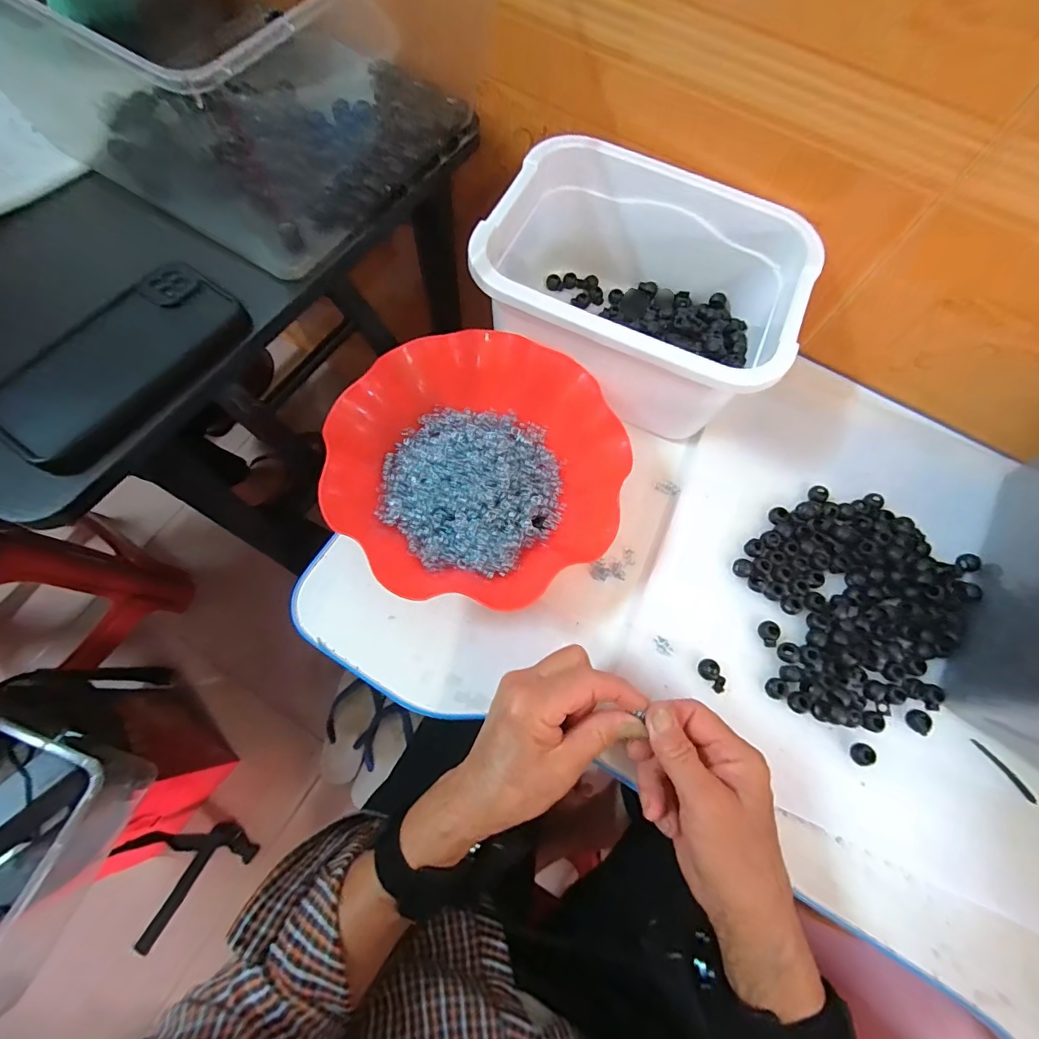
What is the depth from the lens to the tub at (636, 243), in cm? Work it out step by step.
Edge pixels: (470, 236), (797, 357)
Actual span parallel to the image plane ≈ 30.6 cm
Apparent span = sqrt((797 - 470)^2 + (357 - 236)^2) = 349 px
Focal length ≈ 480 px
Depth = focal length * actual span / apparent span = 480 * 30.6 / 349 = 42.1 cm
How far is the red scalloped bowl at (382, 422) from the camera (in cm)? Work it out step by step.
Edge pixels: (321, 470), (630, 470)
Actual span parallel to the image plane ≈ 25.1 cm
Apparent span = 630 - 321 = 309 px
Depth = focal length * actual span / apparent span = 480 * 25.1 / 309 = 39.0 cm
